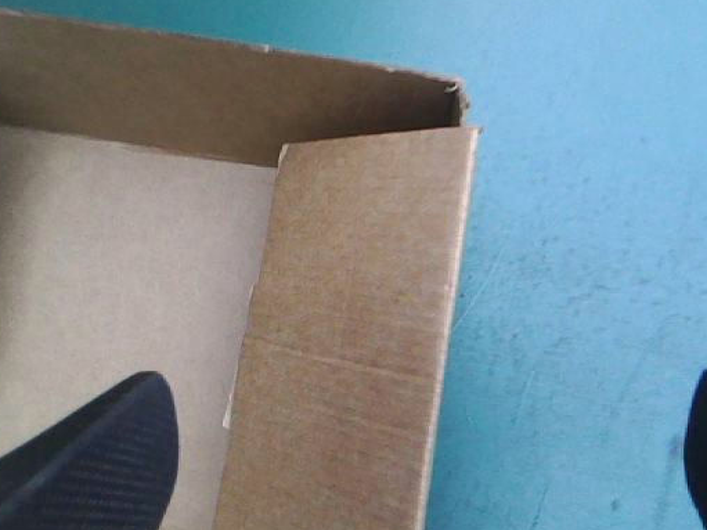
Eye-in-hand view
What's the lateral misalignment of the box located at column 155, row 90 relative to the jaws? Answer in a sentence. -> Centering the tool tip on the box located at column 155, row 90 calls for a sideways translation of 108 millimeters to the left.
In the wrist-mounted camera's frame, is an up or a down shift needed to point at the box located at column 155, row 90? Answer in a sentence. -> In my own camera frame, to point at the box located at column 155, row 90 I have to go up.
How far must I push the gripper forward so the fingertips line up with the box located at column 155, row 90? Answer in a sentence. -> Moving straight along its axis, the tool tip reaches the level of the box located at column 155, row 90 after 175 millimeters.
